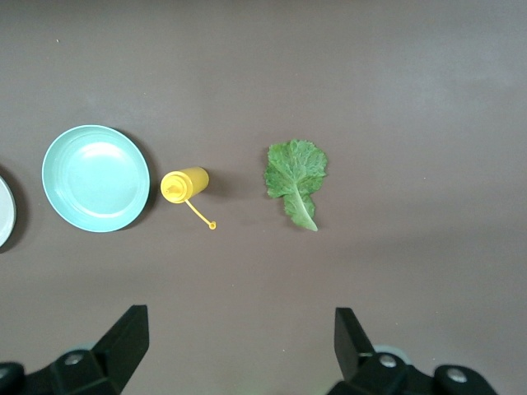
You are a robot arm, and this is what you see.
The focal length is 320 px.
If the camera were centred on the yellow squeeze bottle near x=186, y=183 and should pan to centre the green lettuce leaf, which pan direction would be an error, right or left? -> Left
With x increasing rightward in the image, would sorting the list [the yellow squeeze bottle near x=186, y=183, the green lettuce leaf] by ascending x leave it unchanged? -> Yes
